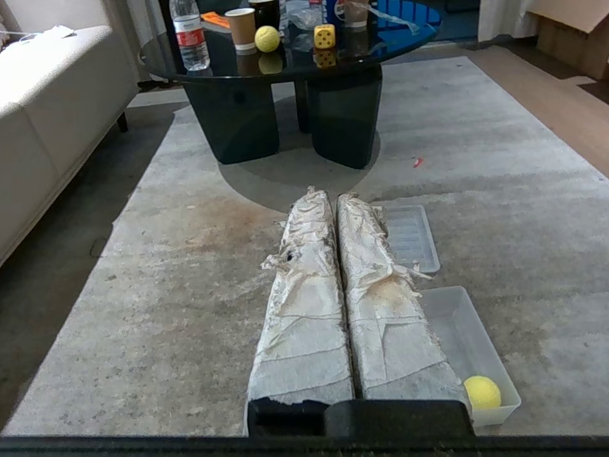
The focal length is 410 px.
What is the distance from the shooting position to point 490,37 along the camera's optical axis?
227.7cm

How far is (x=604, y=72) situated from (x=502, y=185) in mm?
1033

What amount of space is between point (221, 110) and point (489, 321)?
40.25 inches

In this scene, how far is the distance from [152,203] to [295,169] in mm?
502

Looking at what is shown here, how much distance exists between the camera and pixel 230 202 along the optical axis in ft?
4.361

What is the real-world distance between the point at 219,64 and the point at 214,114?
1.062 feet

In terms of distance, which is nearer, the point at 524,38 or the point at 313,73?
the point at 313,73

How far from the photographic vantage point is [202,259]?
3.673 ft

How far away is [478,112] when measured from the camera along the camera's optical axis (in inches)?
66.06

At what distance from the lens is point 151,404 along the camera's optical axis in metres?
0.799

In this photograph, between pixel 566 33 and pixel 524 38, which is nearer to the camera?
pixel 566 33

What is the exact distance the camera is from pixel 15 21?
5.290 feet

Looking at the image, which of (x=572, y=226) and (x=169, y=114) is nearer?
(x=572, y=226)

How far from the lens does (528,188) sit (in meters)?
1.234

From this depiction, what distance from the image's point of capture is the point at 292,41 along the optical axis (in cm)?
116.2

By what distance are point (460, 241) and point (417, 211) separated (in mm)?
159

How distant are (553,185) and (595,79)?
0.969 metres

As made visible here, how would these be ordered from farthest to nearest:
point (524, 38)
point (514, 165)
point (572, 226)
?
point (524, 38)
point (514, 165)
point (572, 226)

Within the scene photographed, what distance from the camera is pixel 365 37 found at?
3.678 ft

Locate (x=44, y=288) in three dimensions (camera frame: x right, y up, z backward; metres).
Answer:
(-0.705, -0.163, -1.092)

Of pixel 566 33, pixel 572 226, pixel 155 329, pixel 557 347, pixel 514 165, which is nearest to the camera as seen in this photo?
pixel 557 347

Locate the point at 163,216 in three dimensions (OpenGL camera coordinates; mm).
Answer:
(-452, 38, -1300)

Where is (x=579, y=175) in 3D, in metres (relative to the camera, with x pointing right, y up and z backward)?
(0.848, 0.163, -1.273)
